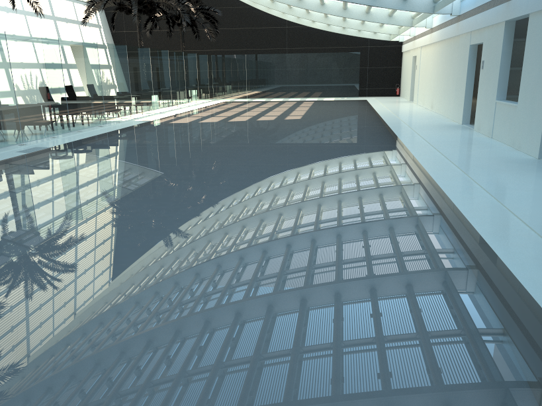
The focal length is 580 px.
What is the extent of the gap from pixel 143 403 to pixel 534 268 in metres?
3.69

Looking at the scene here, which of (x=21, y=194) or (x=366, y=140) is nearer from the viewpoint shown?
(x=21, y=194)

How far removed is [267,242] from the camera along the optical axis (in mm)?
6041

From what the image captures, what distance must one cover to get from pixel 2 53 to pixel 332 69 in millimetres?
25380

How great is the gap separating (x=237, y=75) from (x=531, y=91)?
2786cm

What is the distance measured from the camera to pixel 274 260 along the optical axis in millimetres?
5438

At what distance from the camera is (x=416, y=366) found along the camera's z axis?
335 centimetres

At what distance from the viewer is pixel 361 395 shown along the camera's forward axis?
119 inches

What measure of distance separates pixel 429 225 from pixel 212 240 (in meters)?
2.48

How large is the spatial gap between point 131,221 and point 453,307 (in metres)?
4.19

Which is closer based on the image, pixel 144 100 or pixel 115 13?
pixel 144 100

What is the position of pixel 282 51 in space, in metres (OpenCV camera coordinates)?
(0.72, -9.49, 38.79)

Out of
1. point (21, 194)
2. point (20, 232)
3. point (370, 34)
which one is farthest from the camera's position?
point (370, 34)

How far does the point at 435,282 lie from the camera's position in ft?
15.7

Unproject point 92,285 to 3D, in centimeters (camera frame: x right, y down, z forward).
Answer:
(-151, 69, 483)

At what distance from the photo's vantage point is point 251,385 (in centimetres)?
316

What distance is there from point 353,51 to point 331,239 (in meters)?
33.9

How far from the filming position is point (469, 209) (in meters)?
7.34

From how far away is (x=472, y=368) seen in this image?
10.9 feet

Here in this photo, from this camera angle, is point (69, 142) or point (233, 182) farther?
point (69, 142)

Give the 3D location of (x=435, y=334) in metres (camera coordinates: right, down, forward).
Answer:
(1.10, 0.88, 3.78)

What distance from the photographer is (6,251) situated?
5.86m

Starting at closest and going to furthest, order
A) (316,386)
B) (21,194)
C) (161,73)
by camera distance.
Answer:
(316,386)
(21,194)
(161,73)
